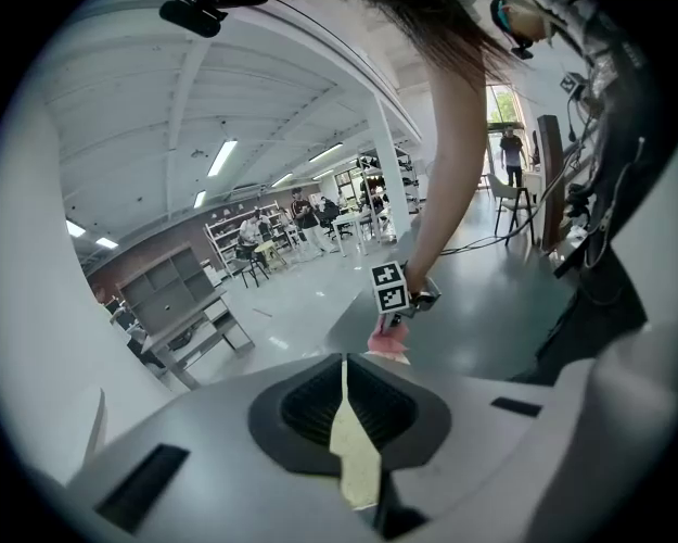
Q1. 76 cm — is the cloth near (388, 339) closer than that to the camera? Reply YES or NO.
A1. YES

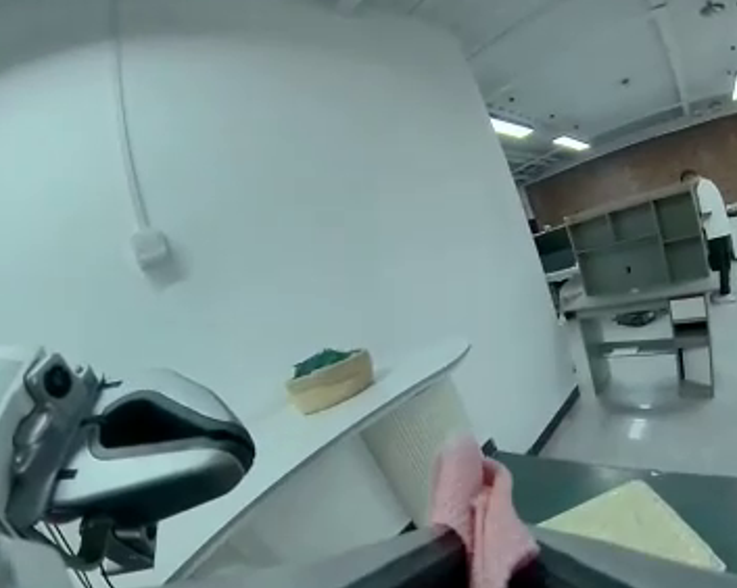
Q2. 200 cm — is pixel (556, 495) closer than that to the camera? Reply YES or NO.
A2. YES

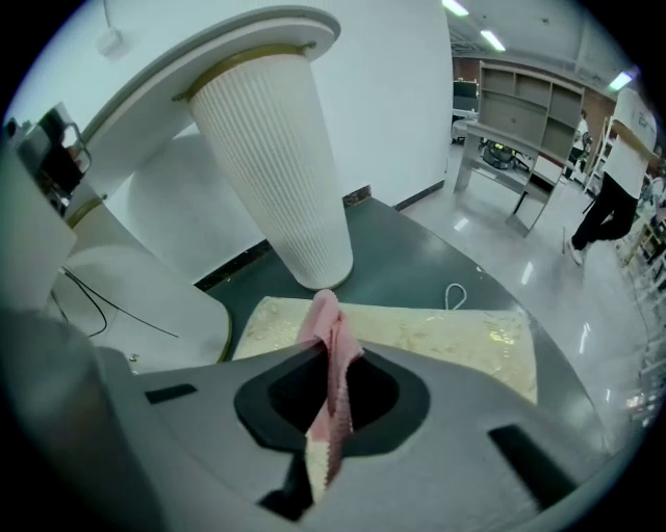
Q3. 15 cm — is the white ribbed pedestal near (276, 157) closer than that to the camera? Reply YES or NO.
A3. NO

